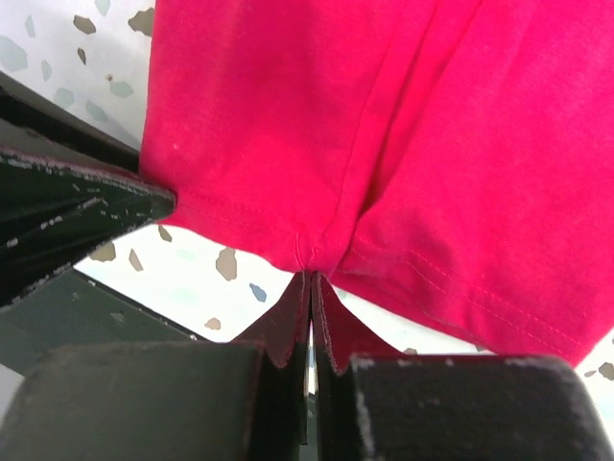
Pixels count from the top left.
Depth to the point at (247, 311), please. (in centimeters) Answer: 19.8 cm or so.
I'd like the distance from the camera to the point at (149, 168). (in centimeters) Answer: About 16.0 cm.
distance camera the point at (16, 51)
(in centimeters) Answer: Roughly 16.7 cm from the viewpoint.
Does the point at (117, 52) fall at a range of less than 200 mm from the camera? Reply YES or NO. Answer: YES
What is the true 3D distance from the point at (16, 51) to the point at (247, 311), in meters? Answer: Approximately 0.160 m.
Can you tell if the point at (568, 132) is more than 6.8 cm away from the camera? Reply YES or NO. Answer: YES
